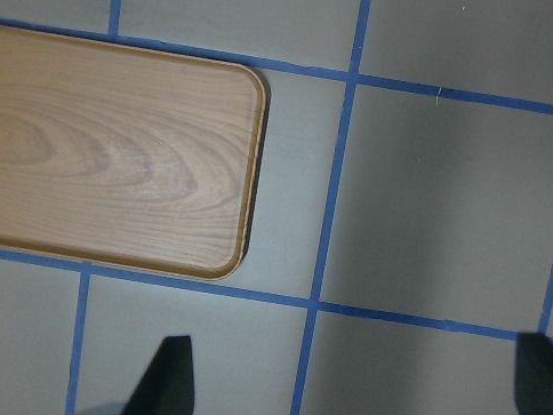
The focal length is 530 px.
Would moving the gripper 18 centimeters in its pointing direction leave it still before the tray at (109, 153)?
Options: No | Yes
Yes
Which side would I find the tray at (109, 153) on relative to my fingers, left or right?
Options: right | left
left
